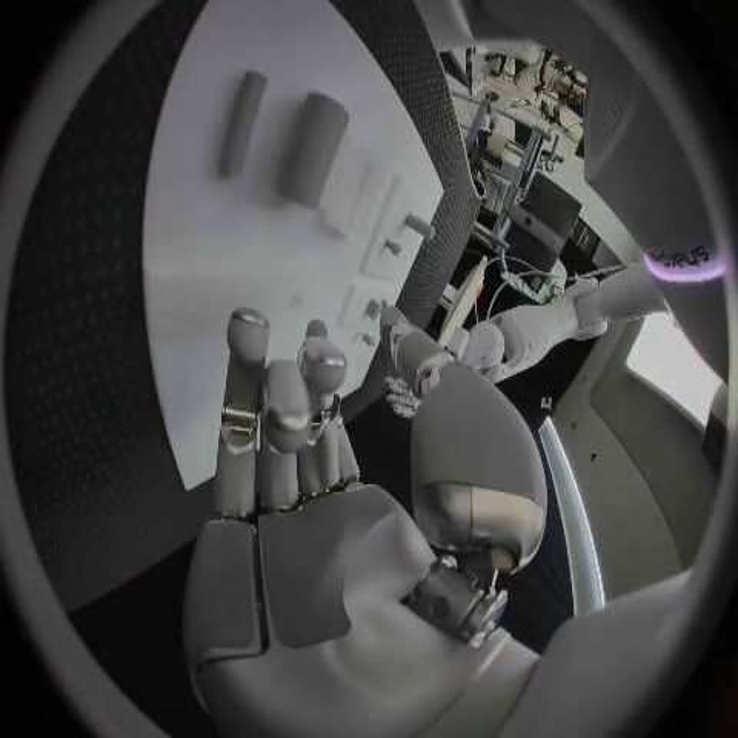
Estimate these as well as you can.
**For my depth test, please say which of pixel [249, 222] and pixel [294, 343] is the farther object.**
Between pixel [249, 222] and pixel [294, 343], the more distant from the lens is pixel [294, 343].

**What's the camera's distance to pixel [432, 182]?**
The camera is separated from pixel [432, 182] by 26.3 cm.

**i need the depth for pixel [285, 169]**
In camera coordinates, pixel [285, 169] has a depth of 11.4 cm.

**How far is pixel [354, 334] from where the picture was taken?**
From where the picture was taken, pixel [354, 334] is about 33.0 cm away.

**camera to pixel [214, 458] distance pls**
Pixel [214, 458] appears at a camera distance of 20.3 cm.

**How far is it from pixel [294, 343] over to pixel [285, 169]?**
A string stretched from pixel [294, 343] to pixel [285, 169] would measure 14.4 cm.

